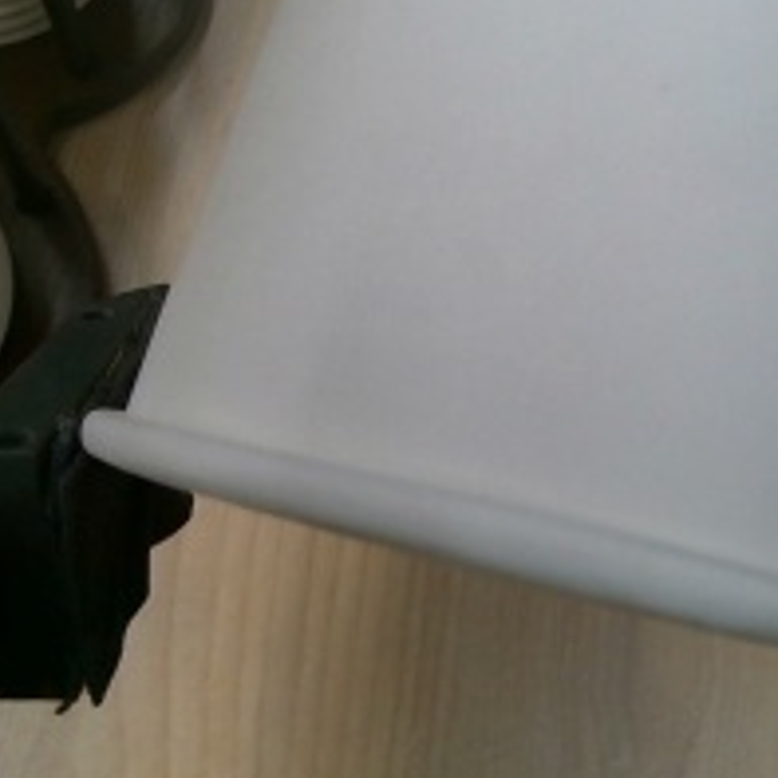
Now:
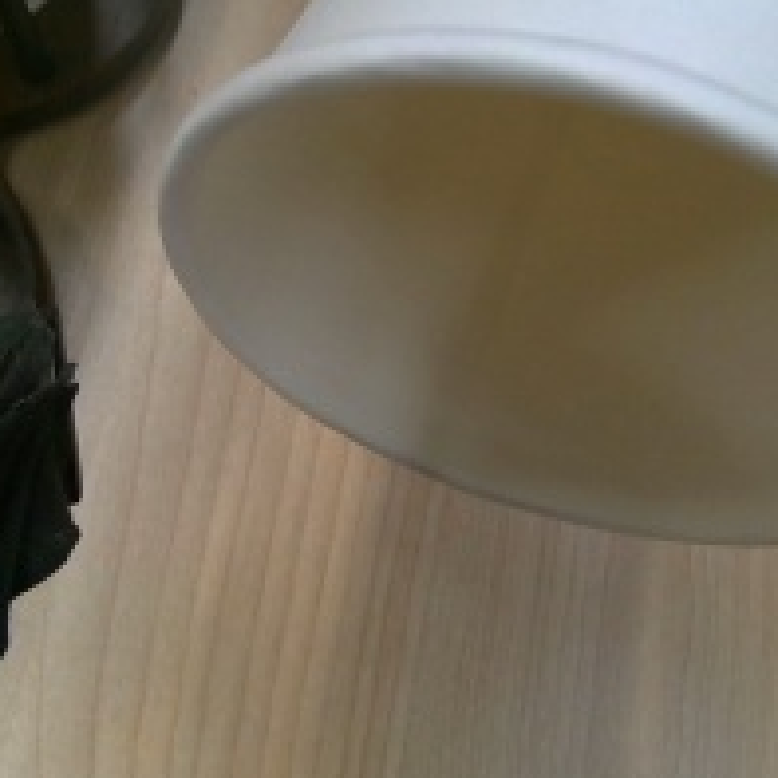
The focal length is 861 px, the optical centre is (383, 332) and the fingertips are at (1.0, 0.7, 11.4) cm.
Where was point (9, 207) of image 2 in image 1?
[64, 195]
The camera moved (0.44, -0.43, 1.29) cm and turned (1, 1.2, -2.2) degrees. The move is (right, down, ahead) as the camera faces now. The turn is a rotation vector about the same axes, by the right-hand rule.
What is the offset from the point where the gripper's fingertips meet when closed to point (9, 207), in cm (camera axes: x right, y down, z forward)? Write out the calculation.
Same point in image 1: (64, 195)
Lens distortion: small
Corrected for the turn = (64, 195) rotated by (-1, -1.2, 2.2) degrees = (50, 197)
Shift in x = 50 - 9 = 41 px
Pixels from centre = 50 - 383 = -333 px
Depth = (focal length × move right - pixels from centre × move ahead) / shift = (861 × 0.44 - (-333) × 1.29) / 41 = (378.84 - (-429.57)) / 41 = 808.41 / 41 = 19.7 cm
Right of the camera = (x - centre x) × depth / focal length = (9 - 383) × 19.7 / 861 = -8.6 cm
Down from the camera = (y - centre y) × depth / focal length = (207 - 332) × 19.7 / 861 = -2.9 cm
Offset = (right, down, depth) - fingertips = (-8.6, -2.9, 19.7) - (1.0, 0.7, 11.4) = (-9.6, -3.6, 8.3) cm
Between the fingers? no
